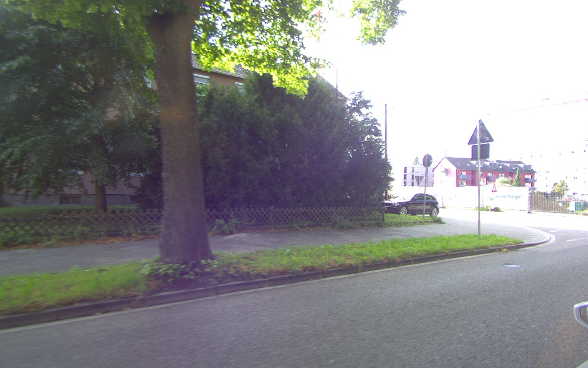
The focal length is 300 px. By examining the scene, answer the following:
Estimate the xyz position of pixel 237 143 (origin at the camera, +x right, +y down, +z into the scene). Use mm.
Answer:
(-2581, -1810, 13171)

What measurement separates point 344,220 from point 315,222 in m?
1.11

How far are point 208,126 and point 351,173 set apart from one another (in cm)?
635

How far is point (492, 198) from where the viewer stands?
26.0 metres

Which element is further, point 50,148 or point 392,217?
point 392,217

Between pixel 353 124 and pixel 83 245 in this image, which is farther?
pixel 353 124

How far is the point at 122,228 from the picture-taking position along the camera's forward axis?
28.7 ft

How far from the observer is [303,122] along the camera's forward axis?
489 inches

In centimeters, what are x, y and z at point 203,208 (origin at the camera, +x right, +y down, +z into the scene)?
(-157, 36, 513)

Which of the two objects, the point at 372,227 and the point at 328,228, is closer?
the point at 328,228

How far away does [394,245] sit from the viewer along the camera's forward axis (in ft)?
24.3

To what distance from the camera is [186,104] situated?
15.6 ft

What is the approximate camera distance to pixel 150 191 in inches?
418

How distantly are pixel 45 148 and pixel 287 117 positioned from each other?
7.45 m

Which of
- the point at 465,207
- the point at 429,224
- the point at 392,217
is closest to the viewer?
the point at 429,224

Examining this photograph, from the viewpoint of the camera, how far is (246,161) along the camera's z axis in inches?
430

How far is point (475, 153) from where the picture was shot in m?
9.26

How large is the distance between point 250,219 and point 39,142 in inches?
237

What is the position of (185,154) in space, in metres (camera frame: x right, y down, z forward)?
(-1.71, -0.47, 4.68)

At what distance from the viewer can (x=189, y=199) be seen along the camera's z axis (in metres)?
4.74

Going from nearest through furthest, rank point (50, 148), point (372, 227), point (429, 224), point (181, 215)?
point (181, 215)
point (50, 148)
point (372, 227)
point (429, 224)

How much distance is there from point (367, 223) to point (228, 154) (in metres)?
5.77

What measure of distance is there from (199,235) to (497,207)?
27.9 metres
